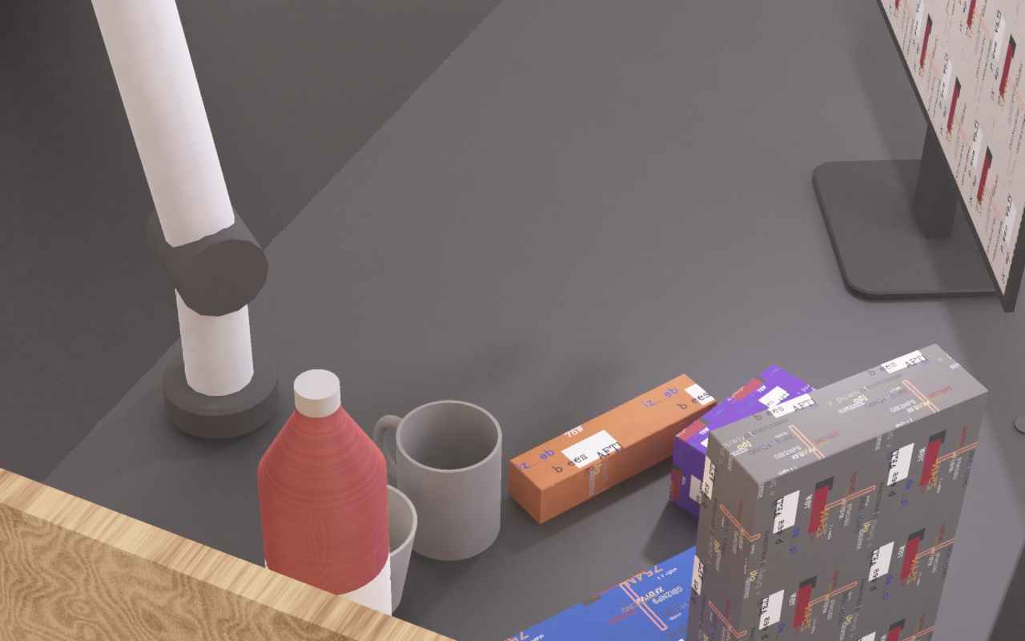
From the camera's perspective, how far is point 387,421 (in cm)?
158.0

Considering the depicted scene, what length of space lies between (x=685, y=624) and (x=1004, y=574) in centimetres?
28.2

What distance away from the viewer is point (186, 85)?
147.4cm

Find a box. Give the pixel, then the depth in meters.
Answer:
(605, 449), 1.622 meters

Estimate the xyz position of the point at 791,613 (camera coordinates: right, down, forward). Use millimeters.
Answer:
(194, 203, 1346)

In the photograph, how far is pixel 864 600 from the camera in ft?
4.547

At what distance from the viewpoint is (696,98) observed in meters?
2.113

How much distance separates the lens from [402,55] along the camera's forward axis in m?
3.611

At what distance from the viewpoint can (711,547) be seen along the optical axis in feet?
4.335

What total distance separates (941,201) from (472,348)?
484 millimetres

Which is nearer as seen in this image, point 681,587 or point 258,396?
point 681,587

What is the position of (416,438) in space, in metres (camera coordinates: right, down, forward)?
(-0.079, 0.097, 1.584)

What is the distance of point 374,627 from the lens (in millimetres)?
894

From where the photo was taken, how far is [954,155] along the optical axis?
1.766 metres

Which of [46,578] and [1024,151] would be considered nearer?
[46,578]

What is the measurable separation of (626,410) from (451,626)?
10.19 inches

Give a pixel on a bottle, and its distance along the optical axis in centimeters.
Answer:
(327, 499), 128.4 centimeters

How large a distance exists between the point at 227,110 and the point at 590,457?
1993 millimetres

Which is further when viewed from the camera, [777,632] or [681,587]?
[681,587]
